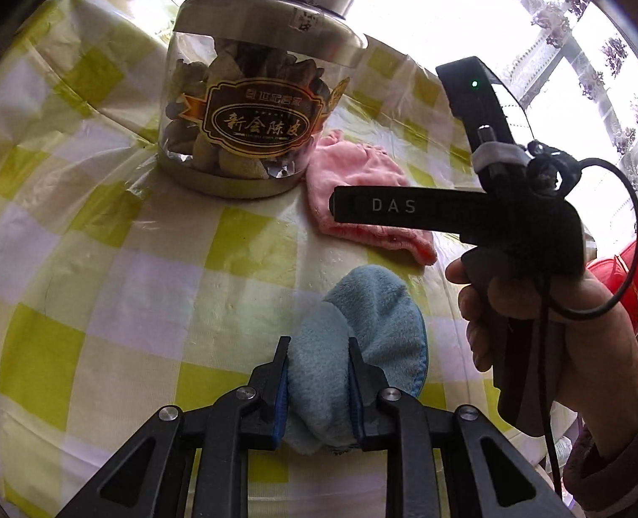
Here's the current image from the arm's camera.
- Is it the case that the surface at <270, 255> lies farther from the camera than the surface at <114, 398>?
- yes
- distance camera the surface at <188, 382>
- Somewhere near 10.1 centimeters.
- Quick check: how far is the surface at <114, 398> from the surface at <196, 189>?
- Estimated: 14.5 centimeters.
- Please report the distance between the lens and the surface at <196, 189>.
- The depth is 16.8 centimeters.
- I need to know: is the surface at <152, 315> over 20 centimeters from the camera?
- no
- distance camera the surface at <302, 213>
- 20.0 centimeters from the camera.
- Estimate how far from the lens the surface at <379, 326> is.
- The depth is 12.0 centimeters.
